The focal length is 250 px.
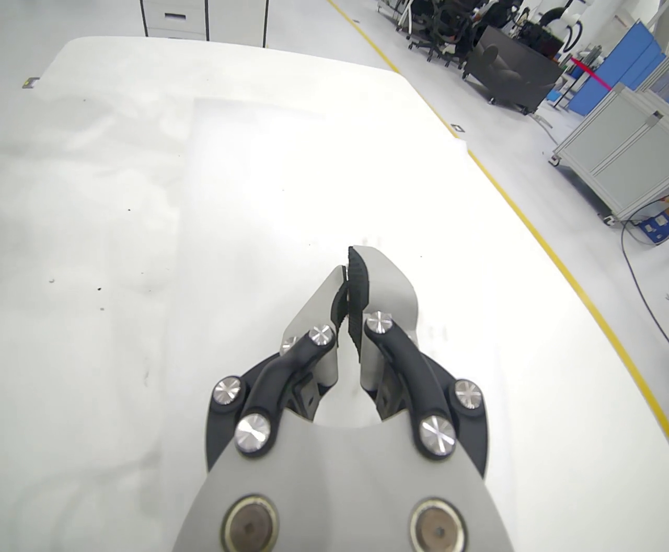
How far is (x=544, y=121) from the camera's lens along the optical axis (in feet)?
11.42

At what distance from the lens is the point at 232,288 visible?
187mm

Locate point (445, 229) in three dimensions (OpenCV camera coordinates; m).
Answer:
(0.124, -0.038, 0.290)

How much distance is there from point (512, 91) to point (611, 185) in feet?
5.95

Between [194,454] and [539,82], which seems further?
[539,82]

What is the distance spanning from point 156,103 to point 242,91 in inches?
4.66

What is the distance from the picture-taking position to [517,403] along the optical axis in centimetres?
19.1

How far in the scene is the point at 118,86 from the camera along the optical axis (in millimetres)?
291

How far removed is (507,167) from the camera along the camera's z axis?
2128mm

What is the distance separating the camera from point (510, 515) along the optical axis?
0.479 feet

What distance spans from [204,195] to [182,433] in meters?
0.19

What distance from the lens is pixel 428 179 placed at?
342mm

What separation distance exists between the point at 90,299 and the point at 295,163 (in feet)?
0.75

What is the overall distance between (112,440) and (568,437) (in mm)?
322

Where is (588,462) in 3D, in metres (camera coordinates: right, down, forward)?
(0.200, 0.163, 0.177)

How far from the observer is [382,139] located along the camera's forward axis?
1.217ft

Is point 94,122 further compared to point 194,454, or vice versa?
point 94,122

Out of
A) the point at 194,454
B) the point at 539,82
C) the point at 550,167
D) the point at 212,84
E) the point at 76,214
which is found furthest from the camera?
the point at 539,82

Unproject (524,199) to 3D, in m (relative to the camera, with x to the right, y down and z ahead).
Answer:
(1.424, -0.480, 1.881)

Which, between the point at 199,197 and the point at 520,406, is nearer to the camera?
the point at 520,406

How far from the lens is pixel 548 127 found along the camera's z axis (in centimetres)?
335.6

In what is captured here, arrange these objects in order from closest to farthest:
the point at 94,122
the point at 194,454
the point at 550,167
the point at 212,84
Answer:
the point at 194,454 < the point at 94,122 < the point at 212,84 < the point at 550,167

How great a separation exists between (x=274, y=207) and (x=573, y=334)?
0.34 metres
